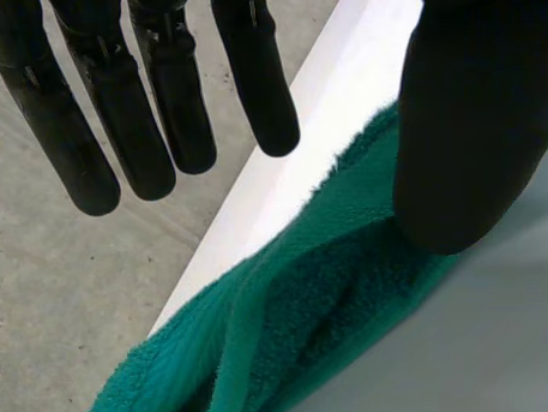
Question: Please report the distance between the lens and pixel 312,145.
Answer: Approximately 34.8 cm.

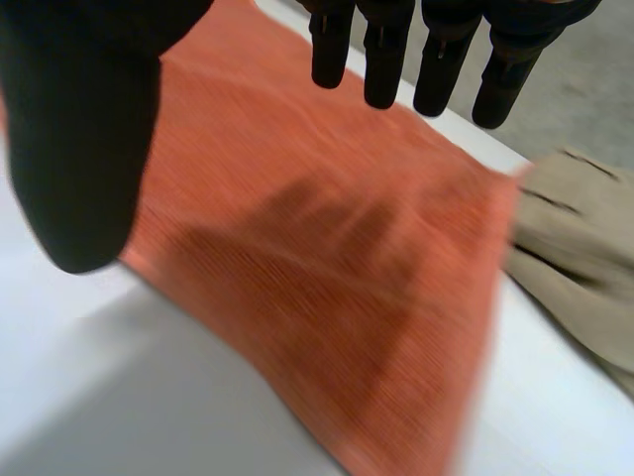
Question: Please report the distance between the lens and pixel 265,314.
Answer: Approximately 15.5 cm.

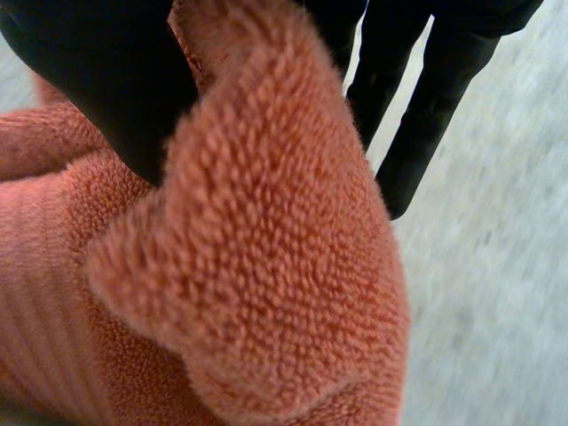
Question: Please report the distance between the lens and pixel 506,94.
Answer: Approximately 52.0 cm.

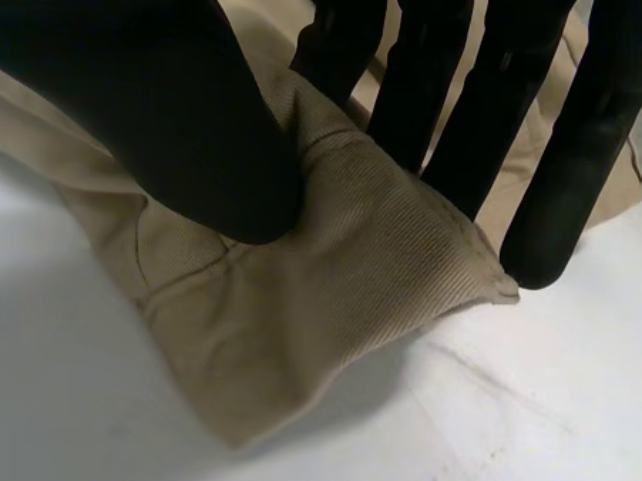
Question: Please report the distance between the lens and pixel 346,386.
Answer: Approximately 16.3 cm.

